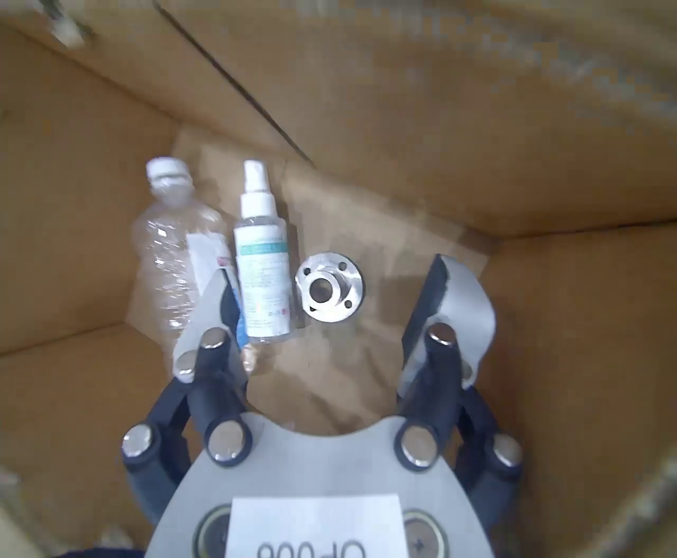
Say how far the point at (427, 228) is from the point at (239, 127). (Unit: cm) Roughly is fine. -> They're about 14 cm apart.
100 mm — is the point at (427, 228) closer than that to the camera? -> No.
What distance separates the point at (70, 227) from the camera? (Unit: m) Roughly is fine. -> Somewhere near 0.17 m.
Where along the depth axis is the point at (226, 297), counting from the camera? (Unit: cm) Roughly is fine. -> It's roughly 11 cm from the lens.
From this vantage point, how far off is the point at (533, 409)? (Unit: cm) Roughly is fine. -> It's roughly 9 cm from the lens.
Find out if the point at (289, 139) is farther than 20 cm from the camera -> No.
